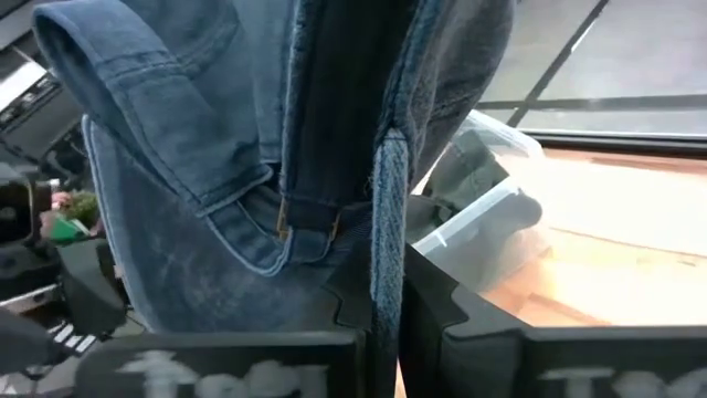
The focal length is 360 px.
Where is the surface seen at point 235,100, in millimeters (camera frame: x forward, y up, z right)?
(148, 40, -48)

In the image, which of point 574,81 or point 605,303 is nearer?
point 605,303

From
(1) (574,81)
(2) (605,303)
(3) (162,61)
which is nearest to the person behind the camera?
(3) (162,61)

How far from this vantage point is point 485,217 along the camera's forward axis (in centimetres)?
36.6

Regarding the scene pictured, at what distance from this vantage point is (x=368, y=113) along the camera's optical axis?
0.09 m

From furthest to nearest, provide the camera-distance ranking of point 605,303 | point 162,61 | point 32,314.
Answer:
point 605,303 → point 32,314 → point 162,61

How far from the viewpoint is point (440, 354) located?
0.06 metres

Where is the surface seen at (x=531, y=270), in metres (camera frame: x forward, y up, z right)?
(0.433, -0.089, 0.218)

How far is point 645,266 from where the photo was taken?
0.37 m

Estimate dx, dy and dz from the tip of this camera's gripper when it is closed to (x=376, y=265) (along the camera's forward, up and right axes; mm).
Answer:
(-38, 5, -6)

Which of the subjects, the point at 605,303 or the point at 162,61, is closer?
the point at 162,61

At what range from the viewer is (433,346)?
0.213 ft

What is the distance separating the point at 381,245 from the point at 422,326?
18 millimetres

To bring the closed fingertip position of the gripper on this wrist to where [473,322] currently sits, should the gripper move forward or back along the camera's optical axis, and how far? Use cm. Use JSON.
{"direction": "back", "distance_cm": 4.9}

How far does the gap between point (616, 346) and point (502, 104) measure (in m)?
2.33

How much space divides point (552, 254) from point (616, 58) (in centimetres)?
195.7

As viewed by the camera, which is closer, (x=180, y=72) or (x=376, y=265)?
(x=376, y=265)

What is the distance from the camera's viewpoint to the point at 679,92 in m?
1.48

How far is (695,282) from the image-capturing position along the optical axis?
0.33 metres

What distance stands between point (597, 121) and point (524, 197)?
1595 mm

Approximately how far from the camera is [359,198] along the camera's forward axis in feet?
0.35

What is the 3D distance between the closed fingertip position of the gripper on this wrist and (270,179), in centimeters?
6.3

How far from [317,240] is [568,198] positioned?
18.14 inches

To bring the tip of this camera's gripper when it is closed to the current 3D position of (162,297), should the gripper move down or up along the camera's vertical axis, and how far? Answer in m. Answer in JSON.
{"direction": "down", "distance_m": 0.026}

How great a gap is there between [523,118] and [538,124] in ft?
0.36

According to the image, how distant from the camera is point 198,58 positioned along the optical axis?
146 mm

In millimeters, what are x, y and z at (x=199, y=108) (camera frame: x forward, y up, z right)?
(143, 35, -61)
